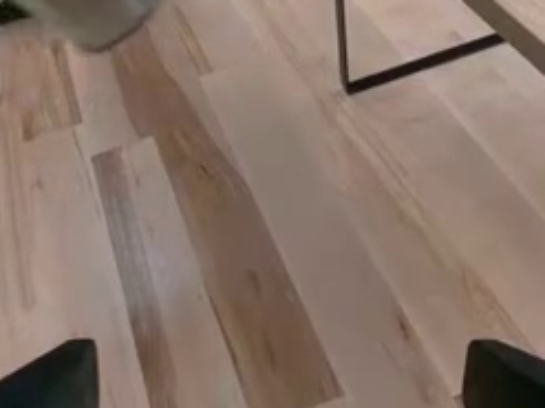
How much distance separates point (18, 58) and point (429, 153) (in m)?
0.352

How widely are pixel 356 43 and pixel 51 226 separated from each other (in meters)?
0.253

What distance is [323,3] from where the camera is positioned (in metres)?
0.575

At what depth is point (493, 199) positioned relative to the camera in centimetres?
40.5

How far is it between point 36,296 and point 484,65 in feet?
1.061

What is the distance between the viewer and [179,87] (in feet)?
1.722

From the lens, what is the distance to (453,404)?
32.2 cm

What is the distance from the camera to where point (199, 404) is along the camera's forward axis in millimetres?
339

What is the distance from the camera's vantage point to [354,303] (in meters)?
0.369

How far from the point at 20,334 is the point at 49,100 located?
218 mm

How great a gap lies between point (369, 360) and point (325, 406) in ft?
0.106

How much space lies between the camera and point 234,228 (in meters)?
0.418

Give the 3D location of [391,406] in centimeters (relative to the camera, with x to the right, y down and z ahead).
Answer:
(5.4, 9.3, 32.6)

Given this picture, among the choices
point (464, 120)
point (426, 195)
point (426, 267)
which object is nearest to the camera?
point (426, 267)

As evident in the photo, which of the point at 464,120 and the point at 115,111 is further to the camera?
the point at 115,111

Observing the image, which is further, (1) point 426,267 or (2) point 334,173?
(2) point 334,173

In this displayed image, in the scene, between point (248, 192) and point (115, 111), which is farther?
point (115, 111)

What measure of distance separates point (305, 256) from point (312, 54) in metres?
0.191

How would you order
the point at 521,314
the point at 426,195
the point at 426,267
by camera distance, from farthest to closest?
the point at 426,195 → the point at 426,267 → the point at 521,314

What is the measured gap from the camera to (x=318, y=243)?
0.401 m

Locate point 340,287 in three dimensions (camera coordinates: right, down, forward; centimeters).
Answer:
(3.5, 4.4, 37.7)

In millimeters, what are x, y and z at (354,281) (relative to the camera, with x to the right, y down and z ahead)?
(42, 41, 379)

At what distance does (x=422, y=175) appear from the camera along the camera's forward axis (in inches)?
16.81
